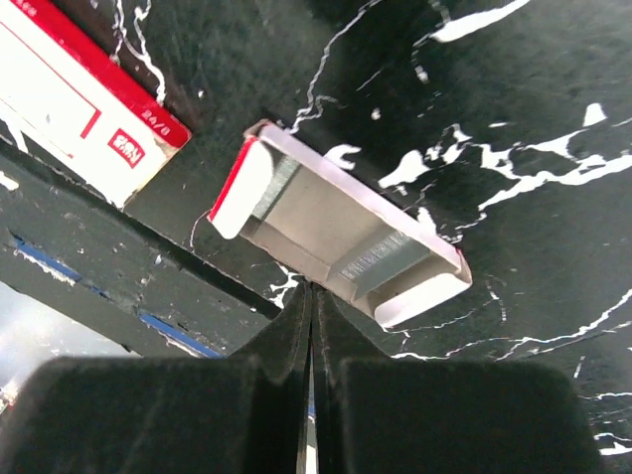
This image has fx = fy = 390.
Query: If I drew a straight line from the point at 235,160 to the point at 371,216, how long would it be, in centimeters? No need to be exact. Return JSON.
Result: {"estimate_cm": 4}
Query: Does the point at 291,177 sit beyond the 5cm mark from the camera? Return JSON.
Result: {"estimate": true}
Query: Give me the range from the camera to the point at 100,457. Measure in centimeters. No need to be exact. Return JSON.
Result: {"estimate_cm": 3}
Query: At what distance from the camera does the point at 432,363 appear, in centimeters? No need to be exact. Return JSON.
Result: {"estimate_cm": 3}
